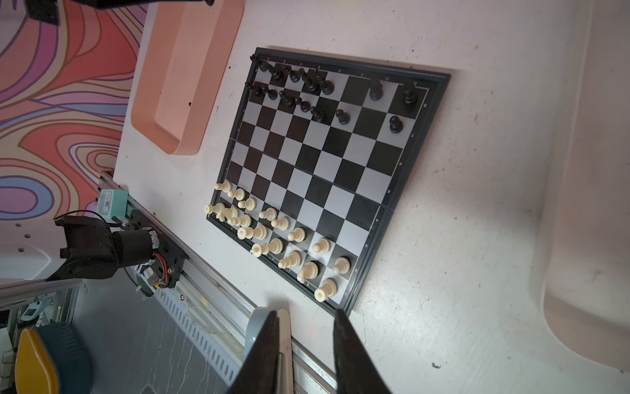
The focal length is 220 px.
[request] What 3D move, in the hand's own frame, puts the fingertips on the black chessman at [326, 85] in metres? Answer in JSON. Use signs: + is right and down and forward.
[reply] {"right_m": 0.029, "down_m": -0.080, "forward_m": 0.212}
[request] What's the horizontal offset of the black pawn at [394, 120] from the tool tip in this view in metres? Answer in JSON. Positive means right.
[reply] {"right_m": 0.088}
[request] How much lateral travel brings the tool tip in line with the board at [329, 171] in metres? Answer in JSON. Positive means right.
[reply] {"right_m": 0.032}
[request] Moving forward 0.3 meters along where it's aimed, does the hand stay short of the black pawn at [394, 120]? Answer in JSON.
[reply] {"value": false}
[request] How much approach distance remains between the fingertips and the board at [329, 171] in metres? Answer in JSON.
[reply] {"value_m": 0.174}
